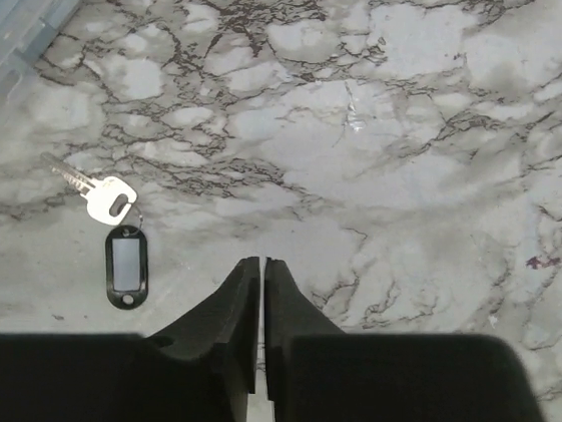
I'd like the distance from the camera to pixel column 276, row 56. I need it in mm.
Around 217 mm
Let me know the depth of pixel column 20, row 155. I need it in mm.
Around 205 mm
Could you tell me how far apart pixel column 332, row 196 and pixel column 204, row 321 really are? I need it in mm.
Around 157 mm
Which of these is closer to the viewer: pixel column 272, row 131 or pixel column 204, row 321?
Pixel column 204, row 321
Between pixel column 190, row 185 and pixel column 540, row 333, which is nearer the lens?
Pixel column 190, row 185
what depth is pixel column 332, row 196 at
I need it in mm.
Around 232 mm
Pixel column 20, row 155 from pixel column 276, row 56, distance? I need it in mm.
Around 147 mm
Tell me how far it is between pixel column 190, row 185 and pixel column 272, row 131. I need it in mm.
Around 55 mm
